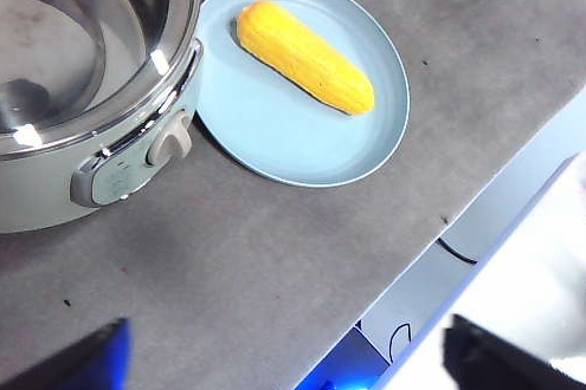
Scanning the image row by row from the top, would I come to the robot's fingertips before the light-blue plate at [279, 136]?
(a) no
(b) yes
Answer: a
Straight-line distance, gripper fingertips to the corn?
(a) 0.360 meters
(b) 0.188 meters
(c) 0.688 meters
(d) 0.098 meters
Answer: a
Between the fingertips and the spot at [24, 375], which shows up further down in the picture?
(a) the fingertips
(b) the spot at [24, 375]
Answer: b
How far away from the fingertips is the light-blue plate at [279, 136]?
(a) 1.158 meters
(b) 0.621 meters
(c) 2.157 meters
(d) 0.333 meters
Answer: d
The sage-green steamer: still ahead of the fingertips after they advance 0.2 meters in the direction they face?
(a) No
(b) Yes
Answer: a
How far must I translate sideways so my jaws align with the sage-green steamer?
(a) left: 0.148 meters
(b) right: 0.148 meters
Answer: a
